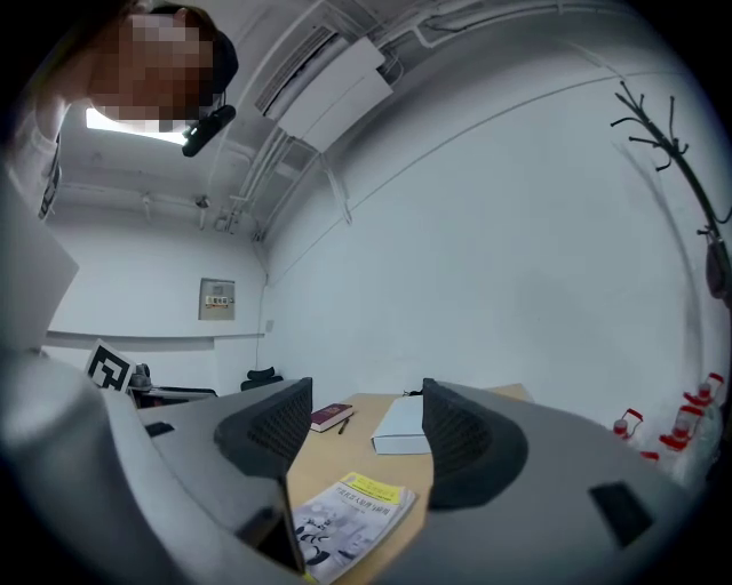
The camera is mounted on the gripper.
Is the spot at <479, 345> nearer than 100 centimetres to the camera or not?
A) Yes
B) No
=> A) Yes
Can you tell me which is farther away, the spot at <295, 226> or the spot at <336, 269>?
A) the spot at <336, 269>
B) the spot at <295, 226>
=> B) the spot at <295, 226>
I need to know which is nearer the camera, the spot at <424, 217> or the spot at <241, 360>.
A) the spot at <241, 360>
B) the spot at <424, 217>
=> B) the spot at <424, 217>
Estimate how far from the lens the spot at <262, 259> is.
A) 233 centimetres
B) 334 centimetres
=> A) 233 centimetres
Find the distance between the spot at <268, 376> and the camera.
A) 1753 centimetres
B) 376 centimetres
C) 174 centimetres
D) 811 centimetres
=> C) 174 centimetres
